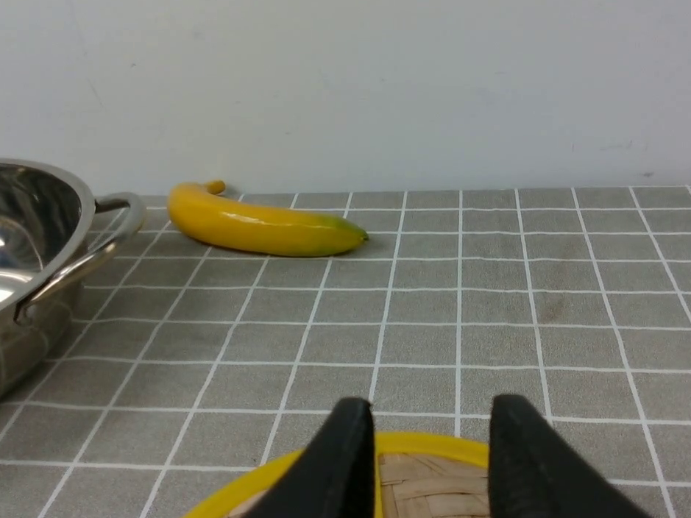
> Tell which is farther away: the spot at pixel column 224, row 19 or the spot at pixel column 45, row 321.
The spot at pixel column 224, row 19.
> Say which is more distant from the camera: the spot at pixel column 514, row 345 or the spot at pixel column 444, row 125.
The spot at pixel column 444, row 125.
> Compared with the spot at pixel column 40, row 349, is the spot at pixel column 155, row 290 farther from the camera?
Yes.
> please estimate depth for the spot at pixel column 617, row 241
18.9in.
